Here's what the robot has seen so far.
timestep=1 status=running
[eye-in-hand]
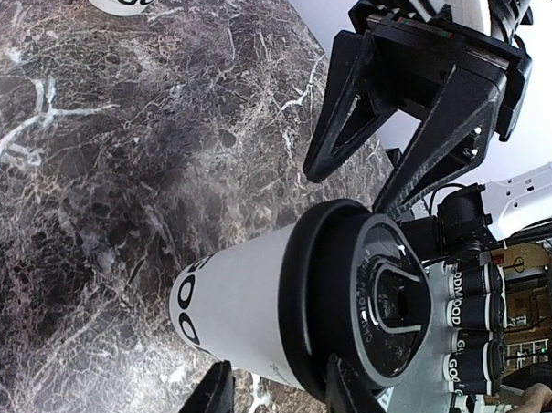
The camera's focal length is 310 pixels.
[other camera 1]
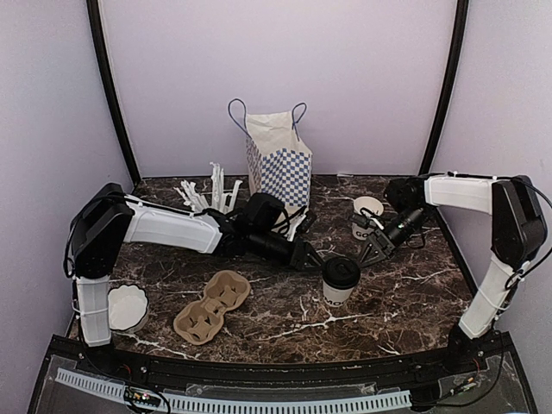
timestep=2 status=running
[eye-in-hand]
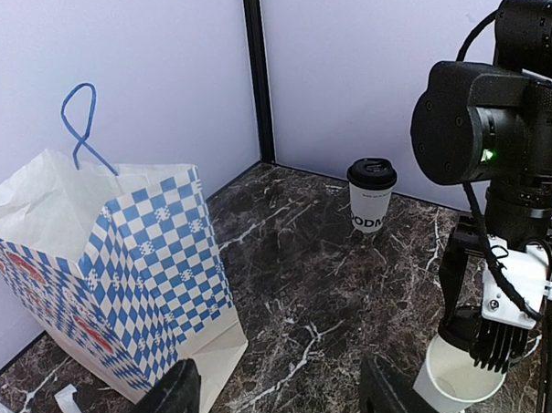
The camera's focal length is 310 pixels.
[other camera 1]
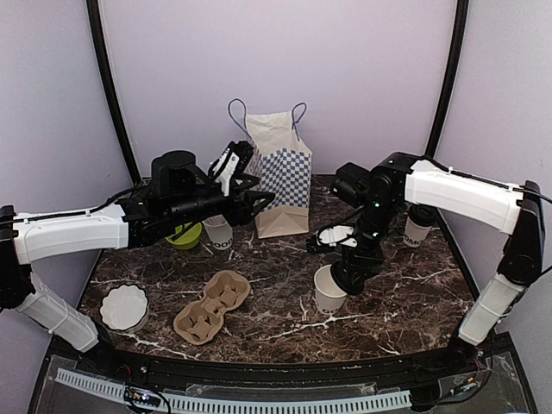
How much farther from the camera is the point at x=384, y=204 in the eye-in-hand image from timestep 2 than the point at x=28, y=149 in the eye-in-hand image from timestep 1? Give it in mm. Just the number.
411
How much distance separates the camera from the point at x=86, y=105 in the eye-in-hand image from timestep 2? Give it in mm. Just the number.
437
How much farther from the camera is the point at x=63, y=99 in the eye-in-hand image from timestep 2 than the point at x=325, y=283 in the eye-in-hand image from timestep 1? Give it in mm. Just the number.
303
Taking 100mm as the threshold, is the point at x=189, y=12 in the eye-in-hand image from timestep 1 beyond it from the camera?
Yes.
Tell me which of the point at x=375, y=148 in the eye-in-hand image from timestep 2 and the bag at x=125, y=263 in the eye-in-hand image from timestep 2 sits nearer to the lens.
bag at x=125, y=263 in the eye-in-hand image from timestep 2
